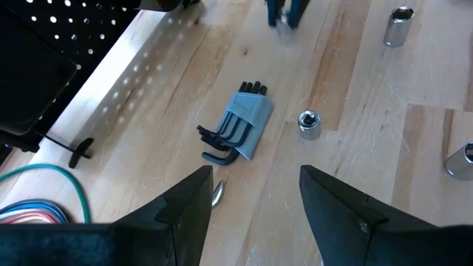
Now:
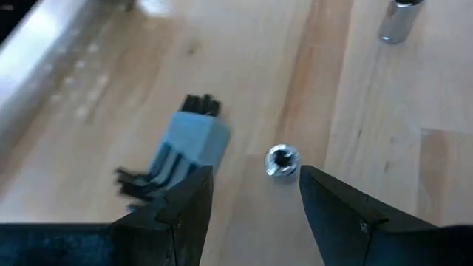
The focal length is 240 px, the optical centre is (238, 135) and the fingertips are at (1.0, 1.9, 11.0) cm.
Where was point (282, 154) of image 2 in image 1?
[310, 115]
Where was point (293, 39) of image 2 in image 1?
[321, 44]
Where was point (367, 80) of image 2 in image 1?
[373, 72]
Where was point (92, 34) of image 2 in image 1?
[170, 41]
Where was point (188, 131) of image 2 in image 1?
[245, 104]
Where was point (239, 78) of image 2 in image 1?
[280, 70]
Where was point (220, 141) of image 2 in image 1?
[267, 111]
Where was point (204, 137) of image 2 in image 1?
[256, 108]
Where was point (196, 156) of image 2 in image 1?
[251, 120]
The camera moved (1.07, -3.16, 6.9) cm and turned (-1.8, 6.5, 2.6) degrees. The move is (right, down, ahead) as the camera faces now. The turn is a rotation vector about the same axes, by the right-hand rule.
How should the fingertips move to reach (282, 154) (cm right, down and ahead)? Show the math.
In image 1: (310, 115)
Lens distortion: small
Corrected for the turn = (310, 115) rotated by (1.8, -6.5, -2.6) degrees = (280, 105)
Disparity in y = 105 - 154 = -49 px
Pixels from centre = 105 - 135 = -30 px
Depth = (focal length · move down - pixels from centre · move ahead) / disparity = (240 · (-3.16) - (-30) · 6.9) / (-49) = (-758.4 - (-207)) / (-49) = -551.4 / (-49) = 11.3 cm
Right of the camera = (x - centre x) · depth / focal length = (282 - 238) · 11.3 / 240 = 2.1 cm
Down from the camera = (y - centre y) · depth / focal length = (154 - 135) · 11.3 / 240 = 0.9 cm
From the fingertips = (right, down, depth) - fingertips = (2.1, 0.9, 11.3) - (1.0, 1.9, 11.0) = (1.1, -1.0, 0.3) cm
Between the fingers? maybe
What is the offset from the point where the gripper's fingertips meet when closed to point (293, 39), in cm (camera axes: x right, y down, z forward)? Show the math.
In image 1: (321, 44)
Lens distortion: small
Corrected for the turn = (321, 44) rotated by (1.8, -6.5, -2.6) degrees = (288, 35)
Disparity in x = 288 - 293 = -5 px, too small to triangulate
Depth ≈ 16.8 cm
Right of the camera = (x - centre x) · depth / focal length = (293 - 238) · 16.8 / 240 = 3.9 cm
Down from the camera = (y - centre y) · depth / focal length = (39 - 135) · 16.8 / 240 = -6.7 cm
From the fingertips = (right, down, depth) - fingertips = (3.9, -6.7, 16.8) - (1.0, 1.9, 11.0) = (2.9, -8.6, 5.8) cm
Between the fingers? no
